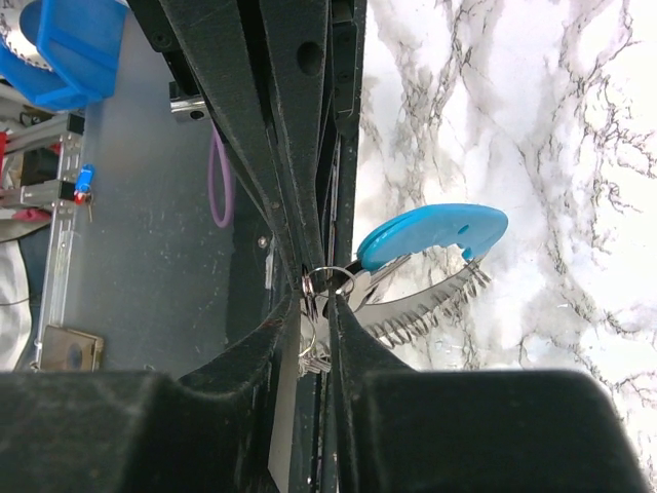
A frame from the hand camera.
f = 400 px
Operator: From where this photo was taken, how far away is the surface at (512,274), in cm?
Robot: 29.9 centimeters
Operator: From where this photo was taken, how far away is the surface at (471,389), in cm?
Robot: 3.3 centimeters
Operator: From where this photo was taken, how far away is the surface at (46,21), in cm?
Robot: 53.7 centimeters
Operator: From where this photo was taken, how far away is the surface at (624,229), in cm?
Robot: 26.4 centimeters
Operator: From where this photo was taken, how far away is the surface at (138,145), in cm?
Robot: 58.6 centimeters
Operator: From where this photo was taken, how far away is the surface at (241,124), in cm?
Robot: 12.4 centimeters
